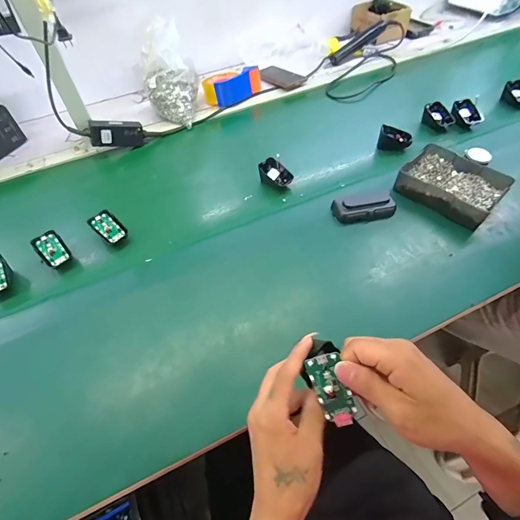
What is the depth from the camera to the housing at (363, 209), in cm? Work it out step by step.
Edge pixels: (332, 212), (395, 203)
True span parallel to the image plane ≈ 11.5 cm
Apparent span = sqrt((395 - 332)^2 + (212 - 203)^2) = 64 px
Focal length ≈ 320 px
Depth = focal length * true span / apparent span = 320 * 11.5 / 64 = 57.5 cm
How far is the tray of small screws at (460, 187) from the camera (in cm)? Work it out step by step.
Edge pixels: (405, 164), (493, 209)
True span parallel to the image plane ≈ 17.8 cm
Apparent span = sqrt((493 - 405)^2 + (209 - 164)^2) = 99 px
Depth = focal length * true span / apparent span = 320 * 17.8 / 99 = 57.5 cm
